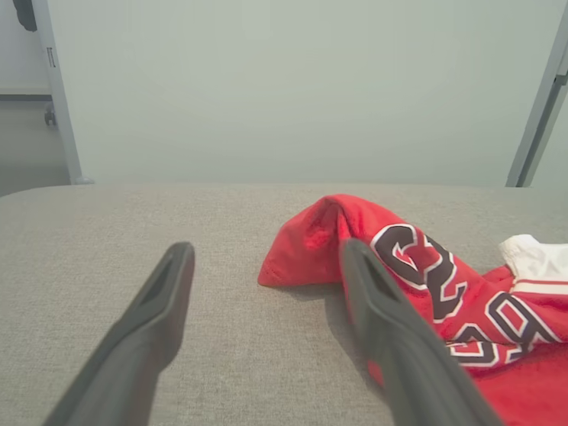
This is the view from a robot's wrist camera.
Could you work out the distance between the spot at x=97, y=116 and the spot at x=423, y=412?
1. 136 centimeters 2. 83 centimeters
2
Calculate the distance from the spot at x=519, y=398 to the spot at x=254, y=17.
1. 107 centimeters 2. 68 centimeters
2
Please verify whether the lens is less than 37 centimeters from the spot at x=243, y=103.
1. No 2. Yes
1
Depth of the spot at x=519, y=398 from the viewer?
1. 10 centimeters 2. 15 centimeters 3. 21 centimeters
3
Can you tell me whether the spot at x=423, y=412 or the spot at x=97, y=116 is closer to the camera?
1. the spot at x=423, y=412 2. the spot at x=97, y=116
1
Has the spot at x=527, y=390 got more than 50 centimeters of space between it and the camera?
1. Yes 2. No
2
